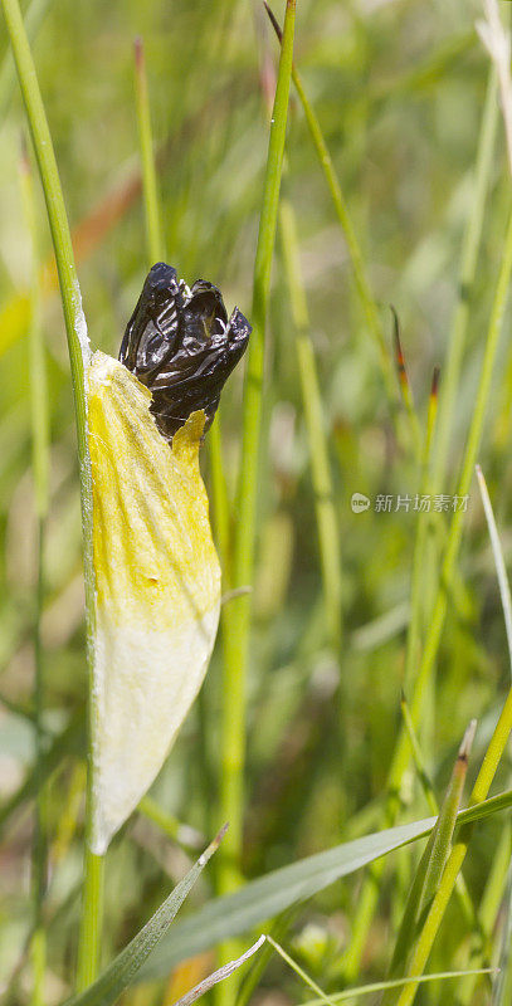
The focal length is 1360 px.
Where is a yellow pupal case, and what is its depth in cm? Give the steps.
Location: (145, 586)
Opposite edges: (100, 854), (145, 390)
Size in pixels = √((145 - 100)² + (854 - 390)²) = 466 px
Actual size ≈ 2.6 cm
Distance from the camera = focal length × actual size / size in pixels = 1360 × 2.6 / 466 = 7.6 cm
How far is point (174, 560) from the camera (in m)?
0.08
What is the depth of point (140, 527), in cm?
7.5
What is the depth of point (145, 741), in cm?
7.8
